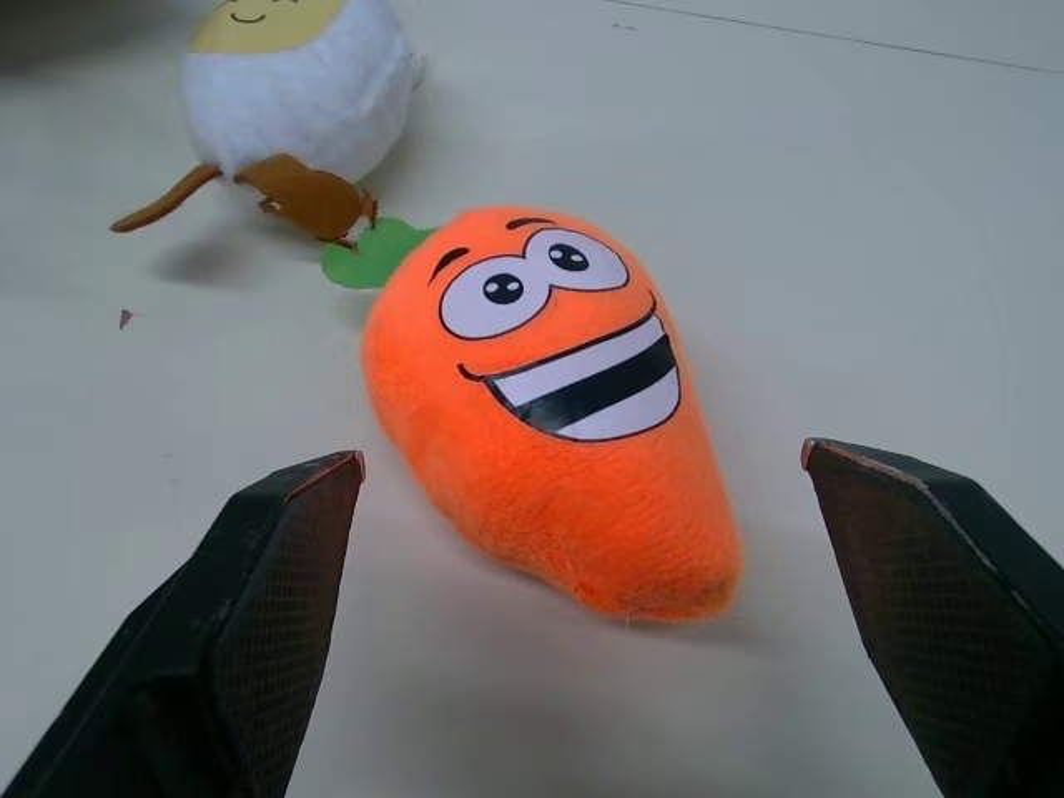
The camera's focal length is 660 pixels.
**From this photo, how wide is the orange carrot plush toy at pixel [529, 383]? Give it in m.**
about 0.059 meters

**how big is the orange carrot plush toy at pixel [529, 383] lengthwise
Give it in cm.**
about 9.0 centimeters

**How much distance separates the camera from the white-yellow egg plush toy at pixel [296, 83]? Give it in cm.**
about 17.2 centimeters

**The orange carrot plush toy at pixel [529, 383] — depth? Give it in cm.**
about 11.9 centimeters

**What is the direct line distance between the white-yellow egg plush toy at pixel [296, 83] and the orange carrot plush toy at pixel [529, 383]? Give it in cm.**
about 11.5 centimeters

